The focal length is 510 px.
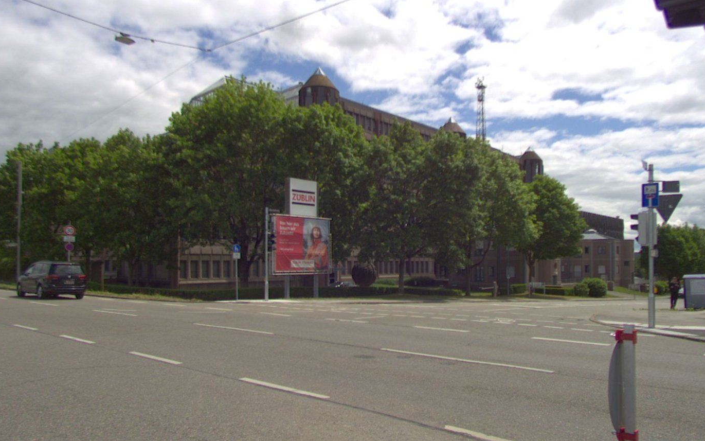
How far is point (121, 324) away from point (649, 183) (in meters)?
14.3

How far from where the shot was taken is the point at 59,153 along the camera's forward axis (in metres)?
43.5

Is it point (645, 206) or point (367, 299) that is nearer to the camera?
point (645, 206)

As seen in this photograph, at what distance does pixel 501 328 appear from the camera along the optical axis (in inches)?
502

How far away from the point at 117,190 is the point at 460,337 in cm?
3047

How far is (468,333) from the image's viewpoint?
37.8ft

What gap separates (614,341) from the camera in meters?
10.4

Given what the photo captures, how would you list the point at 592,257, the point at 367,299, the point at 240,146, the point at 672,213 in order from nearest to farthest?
the point at 672,213 < the point at 367,299 < the point at 240,146 < the point at 592,257

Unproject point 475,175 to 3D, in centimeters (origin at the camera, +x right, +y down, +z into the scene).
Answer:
(746, -261, 3113)

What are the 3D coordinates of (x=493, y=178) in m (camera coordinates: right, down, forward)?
(10.37, -2.94, 37.82)

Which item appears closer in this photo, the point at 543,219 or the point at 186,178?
the point at 186,178

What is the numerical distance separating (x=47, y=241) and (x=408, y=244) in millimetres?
29784

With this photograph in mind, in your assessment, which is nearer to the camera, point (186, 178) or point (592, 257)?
point (186, 178)

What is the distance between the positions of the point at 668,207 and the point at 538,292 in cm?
4123

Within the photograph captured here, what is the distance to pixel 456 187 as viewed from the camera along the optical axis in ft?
101

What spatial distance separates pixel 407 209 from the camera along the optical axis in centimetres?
3012

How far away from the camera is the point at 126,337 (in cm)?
1047

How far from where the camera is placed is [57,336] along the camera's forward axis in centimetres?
1050

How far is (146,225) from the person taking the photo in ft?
120

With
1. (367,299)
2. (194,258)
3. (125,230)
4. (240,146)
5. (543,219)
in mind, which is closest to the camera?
(367,299)

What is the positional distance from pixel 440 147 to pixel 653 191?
60.4 ft

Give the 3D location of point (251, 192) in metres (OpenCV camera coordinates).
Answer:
(-6.70, -1.78, 34.18)

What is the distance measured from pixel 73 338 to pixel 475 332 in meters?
8.55
